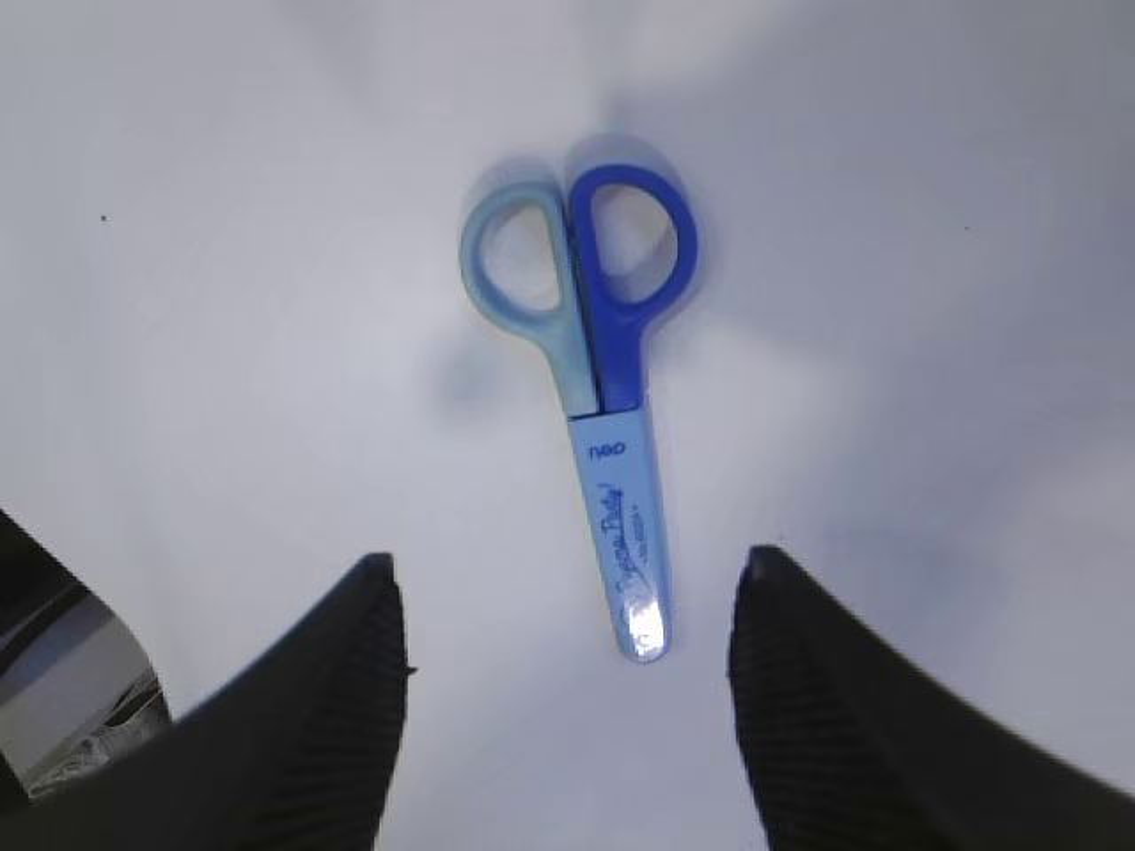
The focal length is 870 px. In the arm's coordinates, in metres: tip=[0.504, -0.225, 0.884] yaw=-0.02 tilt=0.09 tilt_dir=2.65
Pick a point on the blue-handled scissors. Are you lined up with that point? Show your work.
Blue-handled scissors: pixel (602, 380)
Going straight down, the gripper lands at: (585, 363)
Error right in the image ~ 0.004 m
Error up in the image ~ -0.004 m
Image right, in the arm's axes = (cos(yaw), sin(yaw)) = (cos(-0.02), sin(-0.02)) = (1.000, -0.020)
Image up, in the arm's axes = (-sin(yaw), cos(yaw)) = (0.020, 1.000)
Move = error right * image right + error up * image up = 0.004 * (1.000, -0.020) + (-0.004) * (0.020, 1.000) = (0.004, -0.004) m
Target = tip + move = (0.504, -0.225) + (0.004, -0.004) = (0.508, -0.229) m
Length of the move = sqrt(0.004**2 + (-0.004)**2) = 0.006 m
Lined up (within 0.02 m)? 0.006 < 0.02, so yes
